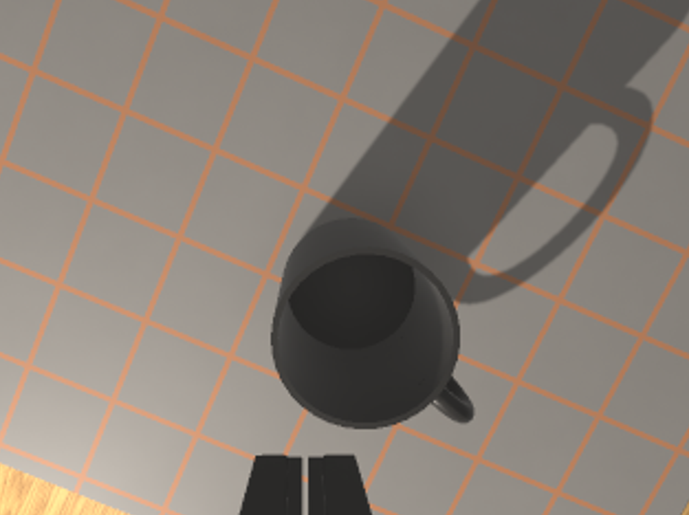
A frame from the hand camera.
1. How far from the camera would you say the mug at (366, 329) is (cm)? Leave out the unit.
37.8
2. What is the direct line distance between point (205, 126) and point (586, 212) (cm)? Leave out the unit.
22.4
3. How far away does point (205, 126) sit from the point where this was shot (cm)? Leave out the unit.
35.6
